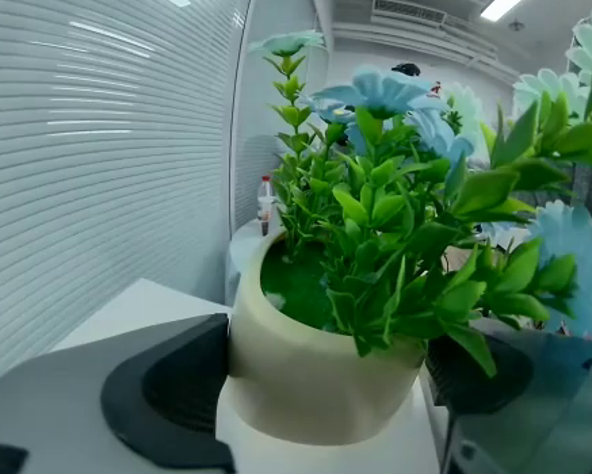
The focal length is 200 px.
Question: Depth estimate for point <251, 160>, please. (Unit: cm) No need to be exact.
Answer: 101 cm

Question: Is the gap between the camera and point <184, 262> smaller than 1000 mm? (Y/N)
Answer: Y

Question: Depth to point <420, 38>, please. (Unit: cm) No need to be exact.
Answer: 161 cm

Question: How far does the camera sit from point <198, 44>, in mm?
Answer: 458 mm

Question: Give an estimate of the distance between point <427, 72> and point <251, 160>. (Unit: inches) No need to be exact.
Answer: 120 in

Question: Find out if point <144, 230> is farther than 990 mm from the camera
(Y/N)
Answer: N

